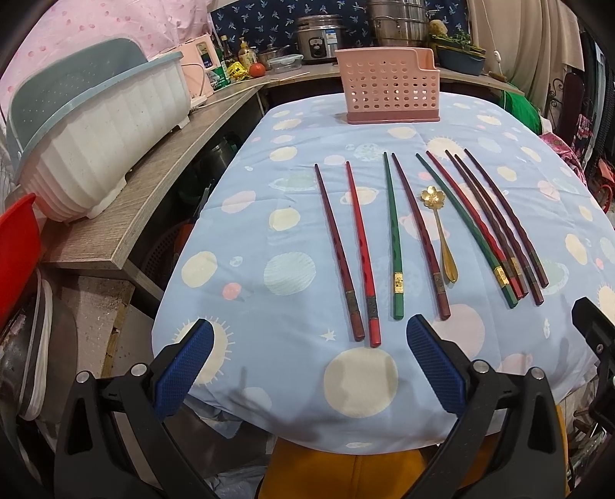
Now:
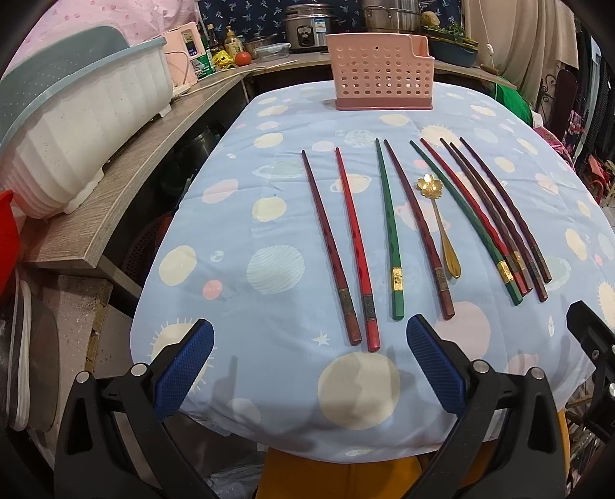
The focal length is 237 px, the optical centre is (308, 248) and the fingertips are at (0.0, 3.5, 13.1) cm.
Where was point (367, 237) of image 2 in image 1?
[373, 245]
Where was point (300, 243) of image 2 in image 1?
[312, 250]
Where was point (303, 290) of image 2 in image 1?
[312, 293]
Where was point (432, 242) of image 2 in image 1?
[433, 249]
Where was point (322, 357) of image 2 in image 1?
[328, 351]
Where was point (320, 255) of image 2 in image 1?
[330, 262]
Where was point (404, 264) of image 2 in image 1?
[405, 270]
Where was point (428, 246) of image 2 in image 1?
[428, 253]
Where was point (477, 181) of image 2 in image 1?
[478, 191]
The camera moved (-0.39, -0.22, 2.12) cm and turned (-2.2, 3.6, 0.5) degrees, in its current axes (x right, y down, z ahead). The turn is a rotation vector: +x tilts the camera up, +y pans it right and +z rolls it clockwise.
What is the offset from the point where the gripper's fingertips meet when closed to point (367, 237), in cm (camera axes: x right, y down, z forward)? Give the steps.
In image 1: (373, 245)
Lens distortion: too large to triangulate
Depth by eye ≈ 19.5 cm
Right of the camera ≈ 5.0 cm
Down from the camera ≈ -1.0 cm
From the fingertips = (right, down, depth) - fingertips = (5.0, -1.0, 19.5) - (0.0, 3.5, 13.1) = (5.0, -4.5, 6.4) cm
Is that point where the fingertips would close? no
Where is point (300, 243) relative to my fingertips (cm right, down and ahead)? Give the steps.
In image 1: (312, 250)
Lens distortion: small
With the camera's turn undone = (312, 250) rotated by (2.2, -3.6, -0.5) degrees = (297, 241)
Disparity in x = 297 - 300 = -3 px, too small to triangulate
Depth by eye ≈ 20.1 cm
Right of the camera = (x - centre x) × depth / focal length = (300 - 308) × 20.1 / 237 = -0.7 cm
Down from the camera = (y - centre y) × depth / focal length = (243 - 248) × 20.1 / 237 = -0.4 cm
From the fingertips = (right, down, depth) - fingertips = (-0.7, -0.4, 20.1) - (0.0, 3.5, 13.1) = (-0.7, -3.9, 7.0) cm
Is that point where the fingertips would close? no
